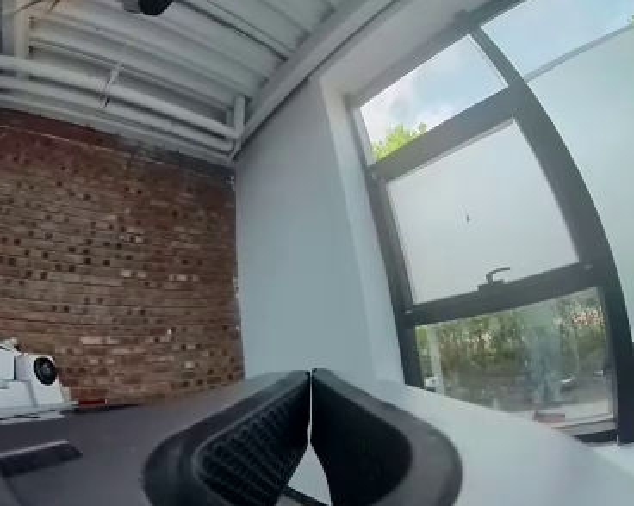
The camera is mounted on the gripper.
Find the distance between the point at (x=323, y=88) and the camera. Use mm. 1558mm.
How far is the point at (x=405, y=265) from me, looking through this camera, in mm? 1345mm.
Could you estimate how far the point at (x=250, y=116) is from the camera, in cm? 196.6cm.
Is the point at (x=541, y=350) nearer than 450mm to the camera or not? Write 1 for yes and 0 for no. 0
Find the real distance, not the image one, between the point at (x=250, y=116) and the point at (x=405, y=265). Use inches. 67.0in.
